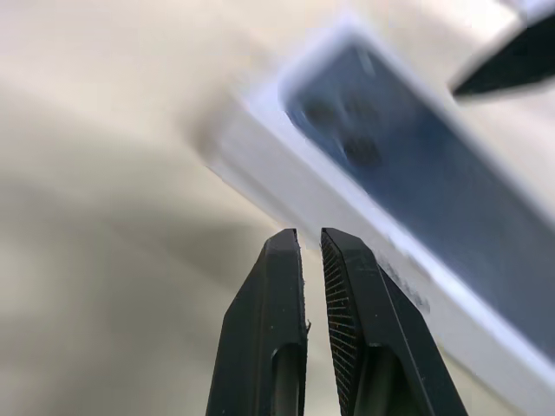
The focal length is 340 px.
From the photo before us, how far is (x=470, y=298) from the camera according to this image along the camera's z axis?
111 millimetres

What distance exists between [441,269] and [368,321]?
0.191ft

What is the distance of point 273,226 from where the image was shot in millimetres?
145

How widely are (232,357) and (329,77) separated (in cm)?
9.6

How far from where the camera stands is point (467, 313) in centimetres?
11.3

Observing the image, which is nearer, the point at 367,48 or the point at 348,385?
the point at 348,385

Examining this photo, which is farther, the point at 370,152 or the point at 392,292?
the point at 370,152

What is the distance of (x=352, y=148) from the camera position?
4.22 inches

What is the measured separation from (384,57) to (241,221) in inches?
3.49

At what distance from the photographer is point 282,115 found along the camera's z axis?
10.4 centimetres

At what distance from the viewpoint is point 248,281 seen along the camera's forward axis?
0.073m

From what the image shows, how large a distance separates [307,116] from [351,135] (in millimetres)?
15

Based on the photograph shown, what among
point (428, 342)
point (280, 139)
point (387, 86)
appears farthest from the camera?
point (387, 86)

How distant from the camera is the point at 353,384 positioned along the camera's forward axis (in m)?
0.062

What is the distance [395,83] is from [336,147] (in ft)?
0.155

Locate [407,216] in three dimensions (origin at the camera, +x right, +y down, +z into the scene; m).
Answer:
(0.041, 0.002, 0.108)

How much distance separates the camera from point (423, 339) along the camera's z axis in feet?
0.200

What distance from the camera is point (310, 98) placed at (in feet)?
0.360

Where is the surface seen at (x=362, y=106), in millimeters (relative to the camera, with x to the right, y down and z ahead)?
(29, -35, 117)

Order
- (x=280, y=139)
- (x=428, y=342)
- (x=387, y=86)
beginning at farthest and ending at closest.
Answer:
1. (x=387, y=86)
2. (x=280, y=139)
3. (x=428, y=342)

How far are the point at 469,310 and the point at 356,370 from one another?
0.235ft

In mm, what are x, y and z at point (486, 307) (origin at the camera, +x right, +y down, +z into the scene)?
(69, 32, 112)

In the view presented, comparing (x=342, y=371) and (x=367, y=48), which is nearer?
(x=342, y=371)
